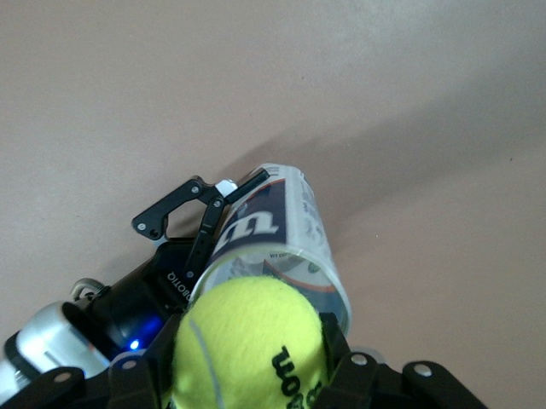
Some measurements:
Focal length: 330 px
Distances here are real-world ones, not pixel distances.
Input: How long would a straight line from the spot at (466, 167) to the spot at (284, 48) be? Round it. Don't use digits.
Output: Twenty-two centimetres.
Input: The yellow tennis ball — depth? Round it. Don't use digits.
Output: Eleven centimetres.
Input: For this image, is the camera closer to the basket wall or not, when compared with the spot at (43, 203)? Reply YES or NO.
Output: Basket wall not visible.
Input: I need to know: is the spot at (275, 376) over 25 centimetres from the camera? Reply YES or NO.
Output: NO.
